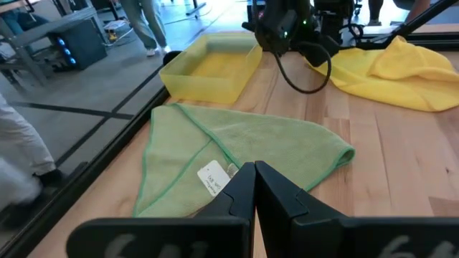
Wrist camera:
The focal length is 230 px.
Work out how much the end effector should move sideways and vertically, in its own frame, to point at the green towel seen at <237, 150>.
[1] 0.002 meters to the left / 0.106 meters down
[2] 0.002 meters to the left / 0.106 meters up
1
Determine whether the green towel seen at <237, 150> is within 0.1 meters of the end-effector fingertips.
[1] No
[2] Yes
1
